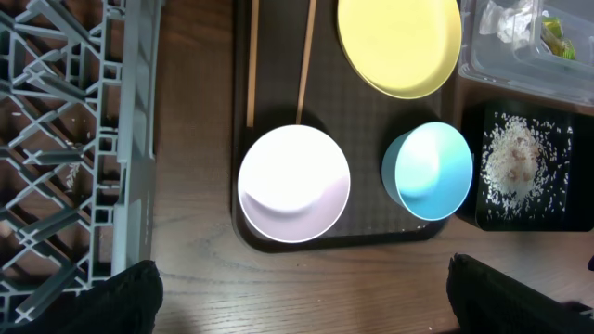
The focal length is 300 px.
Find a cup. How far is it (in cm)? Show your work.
Location: (428, 158)
Edge pixels: (403, 206), (457, 130)
Apparent size = sqrt((457 - 403)^2 + (206 - 130)^2) = 93 px
Actual size ≈ 11.5 cm
Distance from the camera = focal length * actual size / apparent size = 300 * 11.5 / 93 = 37.1 cm
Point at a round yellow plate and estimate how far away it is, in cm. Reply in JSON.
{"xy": [401, 33], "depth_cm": 39.2}
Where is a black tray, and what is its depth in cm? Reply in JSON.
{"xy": [364, 117], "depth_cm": 38.1}
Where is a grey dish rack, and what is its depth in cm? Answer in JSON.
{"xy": [77, 173], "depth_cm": 28.2}
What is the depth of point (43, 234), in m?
0.246
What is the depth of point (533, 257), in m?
0.501
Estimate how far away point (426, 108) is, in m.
0.411
